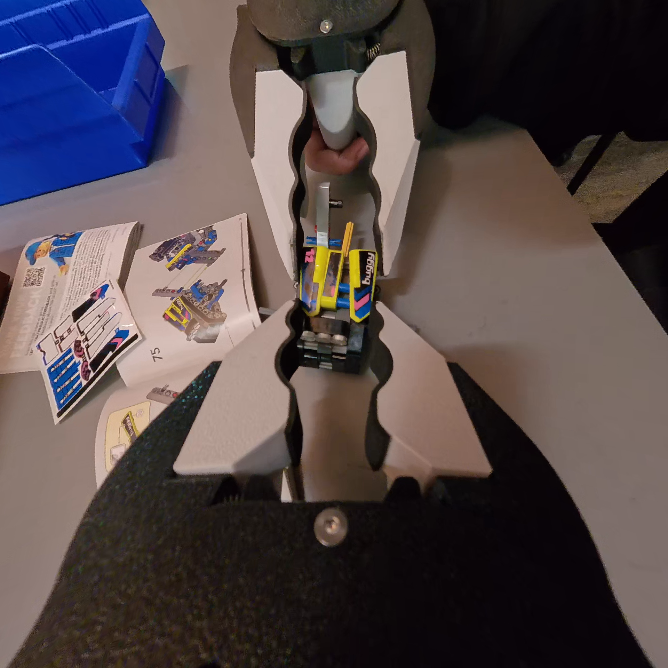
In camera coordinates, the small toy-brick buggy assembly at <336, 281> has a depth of 15 cm.
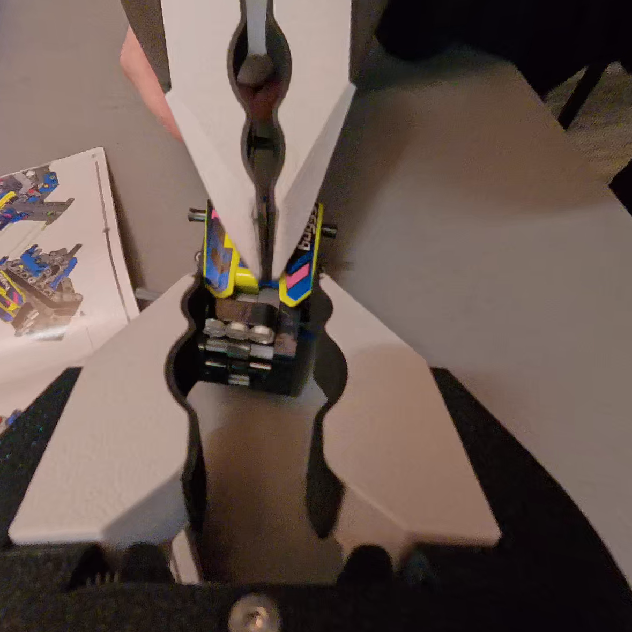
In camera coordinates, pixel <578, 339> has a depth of 19 cm.
